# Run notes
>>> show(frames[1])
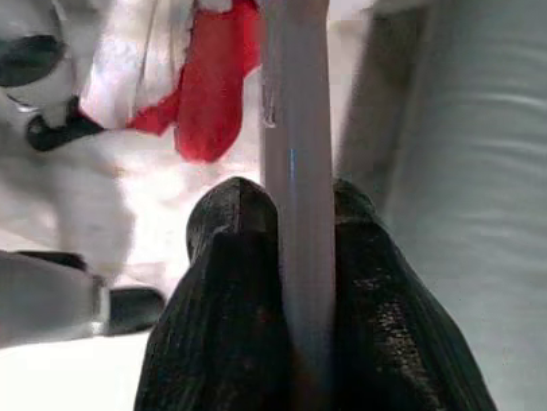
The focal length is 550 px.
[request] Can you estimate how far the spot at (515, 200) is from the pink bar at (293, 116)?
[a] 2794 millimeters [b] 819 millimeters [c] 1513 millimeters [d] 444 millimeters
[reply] [d]
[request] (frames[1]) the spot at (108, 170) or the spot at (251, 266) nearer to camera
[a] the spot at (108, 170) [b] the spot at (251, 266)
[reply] [b]
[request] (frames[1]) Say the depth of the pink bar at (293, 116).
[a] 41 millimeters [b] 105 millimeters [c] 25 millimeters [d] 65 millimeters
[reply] [d]
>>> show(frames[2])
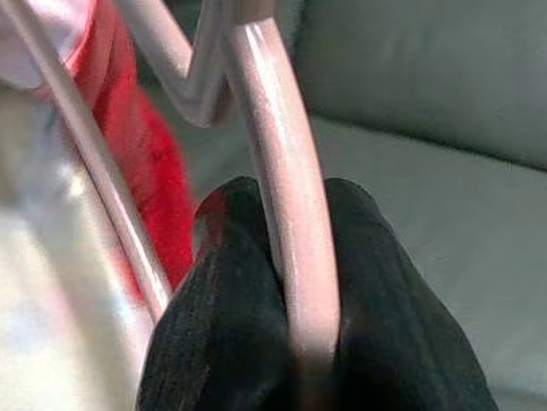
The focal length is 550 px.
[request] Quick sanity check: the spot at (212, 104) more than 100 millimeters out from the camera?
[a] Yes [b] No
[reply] [b]
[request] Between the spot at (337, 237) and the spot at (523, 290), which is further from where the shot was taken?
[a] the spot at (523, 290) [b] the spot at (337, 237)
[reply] [a]
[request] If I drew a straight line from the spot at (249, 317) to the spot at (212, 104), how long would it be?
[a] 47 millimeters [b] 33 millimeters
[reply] [b]
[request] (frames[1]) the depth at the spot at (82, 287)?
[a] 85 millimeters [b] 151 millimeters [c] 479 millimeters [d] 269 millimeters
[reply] [c]
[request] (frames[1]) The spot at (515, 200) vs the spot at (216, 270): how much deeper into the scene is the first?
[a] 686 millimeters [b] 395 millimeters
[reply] [b]
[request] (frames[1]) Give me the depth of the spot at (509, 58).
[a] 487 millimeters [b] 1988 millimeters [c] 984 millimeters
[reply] [a]
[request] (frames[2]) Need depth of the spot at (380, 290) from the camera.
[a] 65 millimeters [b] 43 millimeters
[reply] [a]
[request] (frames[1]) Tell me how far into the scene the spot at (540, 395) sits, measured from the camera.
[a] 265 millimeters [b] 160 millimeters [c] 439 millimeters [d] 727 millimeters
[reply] [c]
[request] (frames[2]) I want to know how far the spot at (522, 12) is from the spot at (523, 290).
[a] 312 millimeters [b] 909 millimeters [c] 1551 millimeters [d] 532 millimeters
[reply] [a]
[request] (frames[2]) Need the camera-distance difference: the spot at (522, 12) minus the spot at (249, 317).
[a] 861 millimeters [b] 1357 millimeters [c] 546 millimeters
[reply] [c]
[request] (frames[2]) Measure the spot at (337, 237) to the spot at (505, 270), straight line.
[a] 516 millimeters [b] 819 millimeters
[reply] [a]
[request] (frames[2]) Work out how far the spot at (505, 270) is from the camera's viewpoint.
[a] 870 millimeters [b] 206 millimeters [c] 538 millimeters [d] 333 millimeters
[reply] [c]
